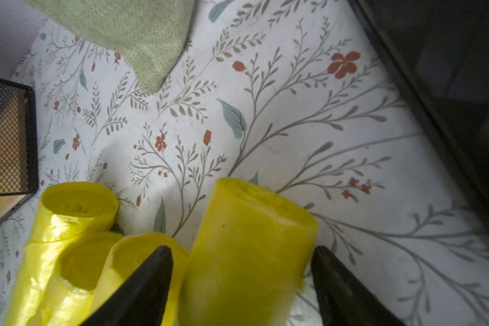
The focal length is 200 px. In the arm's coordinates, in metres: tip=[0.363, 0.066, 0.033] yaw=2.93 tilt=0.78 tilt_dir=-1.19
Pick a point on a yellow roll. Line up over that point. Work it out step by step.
Yellow roll: at (245, 241)
Going straight down, the gripper lands at: (242, 258)
Gap right in the picture ≈ 0.011 m
Gap up in the picture ≈ 0.014 m
Picture right, in the arm's axes = (cos(yaw), sin(yaw)) = (cos(2.93), sin(2.93)) = (-0.978, 0.210)
Picture up, in the arm's axes = (-sin(yaw), cos(yaw)) = (-0.210, -0.978)
Move = gap right · picture right + gap up · picture up = 0.011 · (-0.978, 0.210) + 0.014 · (-0.210, -0.978) = (-0.014, -0.011) m
New position = tip + move = (0.363, 0.066) + (-0.014, -0.011) = (0.349, 0.055) m
Length of the move = √((-0.014)² + (-0.011)²) = 0.018 m
Already lined up (within 0.02 m)? 0.018 < 0.02, so yes
